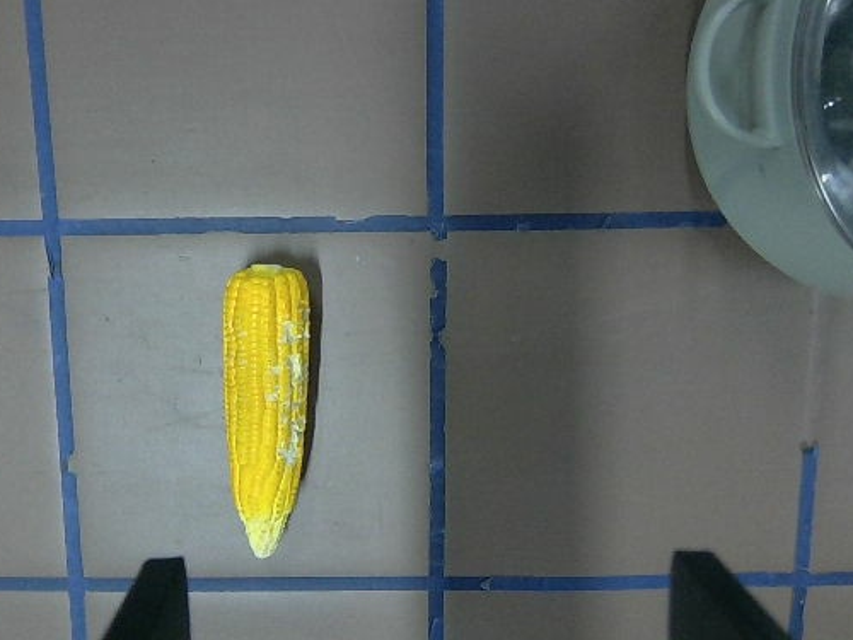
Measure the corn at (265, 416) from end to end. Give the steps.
Physical size ≈ 18.2 cm
Edges: (262, 557), (270, 265)
Size in pixels = √((270 - 262)² + (557 - 265)²) = 292 px
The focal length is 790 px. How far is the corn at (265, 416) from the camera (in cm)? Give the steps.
Distance from the camera = focal length · physical size / size in pixels = 790 · 18.2 / 292 = 49.2 cm
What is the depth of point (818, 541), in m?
0.515
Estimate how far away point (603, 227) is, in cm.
48.5
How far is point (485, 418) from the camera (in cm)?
50.6
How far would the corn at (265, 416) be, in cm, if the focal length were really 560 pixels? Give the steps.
Distance from the camera = focal length · physical size / size in pixels = 560 · 18.2 / 292 = 34.9 cm
